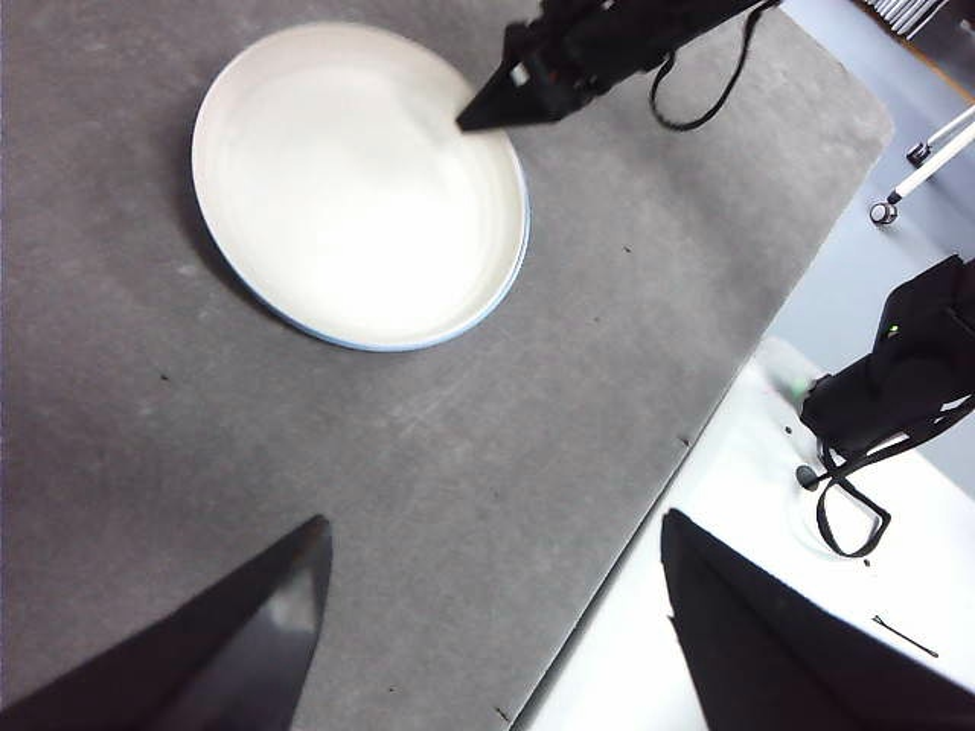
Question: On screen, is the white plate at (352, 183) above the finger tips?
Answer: yes

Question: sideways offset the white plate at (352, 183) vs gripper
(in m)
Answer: 0.101 m to the left

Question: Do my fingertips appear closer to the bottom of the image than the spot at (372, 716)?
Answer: no

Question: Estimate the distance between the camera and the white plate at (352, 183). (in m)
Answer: 0.472 m

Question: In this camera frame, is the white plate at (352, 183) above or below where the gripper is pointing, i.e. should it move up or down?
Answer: up

